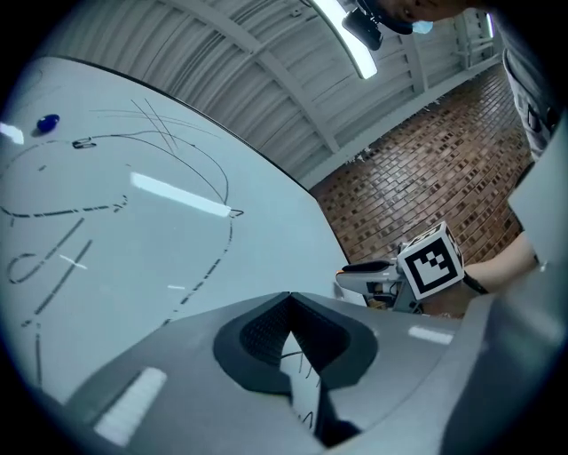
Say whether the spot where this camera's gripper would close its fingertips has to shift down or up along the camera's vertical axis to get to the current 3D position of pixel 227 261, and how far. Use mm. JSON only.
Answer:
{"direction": "up", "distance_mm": 22}

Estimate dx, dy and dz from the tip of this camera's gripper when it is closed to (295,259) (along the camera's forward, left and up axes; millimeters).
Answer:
(95, -7, 4)

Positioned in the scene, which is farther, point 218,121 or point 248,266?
point 218,121

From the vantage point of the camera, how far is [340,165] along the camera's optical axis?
4.449 ft

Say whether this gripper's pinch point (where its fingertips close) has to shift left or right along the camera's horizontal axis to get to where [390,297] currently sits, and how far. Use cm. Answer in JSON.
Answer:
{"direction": "right", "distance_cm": 15.3}

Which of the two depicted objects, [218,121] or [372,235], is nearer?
[372,235]

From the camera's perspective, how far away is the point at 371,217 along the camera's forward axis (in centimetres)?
101.0

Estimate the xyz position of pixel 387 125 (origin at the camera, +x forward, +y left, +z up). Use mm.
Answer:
(1084, -1142, 1152)

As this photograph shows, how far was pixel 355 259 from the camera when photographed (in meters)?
1.001

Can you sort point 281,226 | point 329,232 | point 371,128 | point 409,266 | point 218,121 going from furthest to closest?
1. point 371,128
2. point 218,121
3. point 329,232
4. point 281,226
5. point 409,266

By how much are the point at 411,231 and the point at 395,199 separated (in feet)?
0.958

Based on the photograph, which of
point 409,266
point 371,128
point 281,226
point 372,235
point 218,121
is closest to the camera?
point 409,266

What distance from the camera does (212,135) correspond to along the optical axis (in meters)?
0.229

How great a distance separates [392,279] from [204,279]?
221 mm

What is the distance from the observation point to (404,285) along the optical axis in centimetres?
13.3

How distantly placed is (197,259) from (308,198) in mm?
452

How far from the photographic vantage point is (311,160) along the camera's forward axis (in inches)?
67.07

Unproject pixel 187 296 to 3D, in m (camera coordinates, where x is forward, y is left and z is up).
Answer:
(0.075, 0.068, -0.048)

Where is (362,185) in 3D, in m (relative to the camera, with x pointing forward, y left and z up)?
(1.133, -0.716, 0.396)

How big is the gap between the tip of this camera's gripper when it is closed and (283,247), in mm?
92

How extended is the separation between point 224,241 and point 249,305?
0.235 feet

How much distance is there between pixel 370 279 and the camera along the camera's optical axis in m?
0.178

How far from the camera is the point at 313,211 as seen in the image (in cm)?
44.1

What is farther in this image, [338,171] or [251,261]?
[338,171]

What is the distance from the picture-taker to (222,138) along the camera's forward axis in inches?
10.02

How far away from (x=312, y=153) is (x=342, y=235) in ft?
3.823

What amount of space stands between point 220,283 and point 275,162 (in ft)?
5.773
